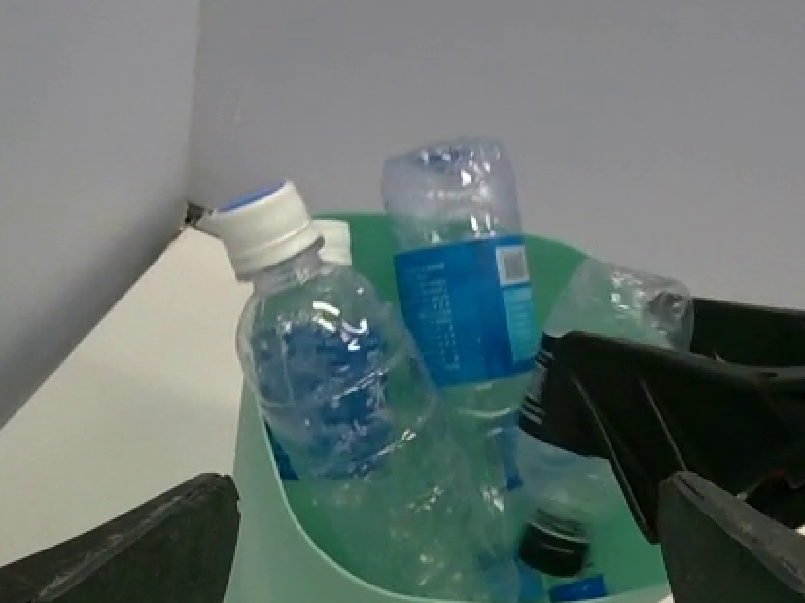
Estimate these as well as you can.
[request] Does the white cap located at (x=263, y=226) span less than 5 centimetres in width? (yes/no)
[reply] yes
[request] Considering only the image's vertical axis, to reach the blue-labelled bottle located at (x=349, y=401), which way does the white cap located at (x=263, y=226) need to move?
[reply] down
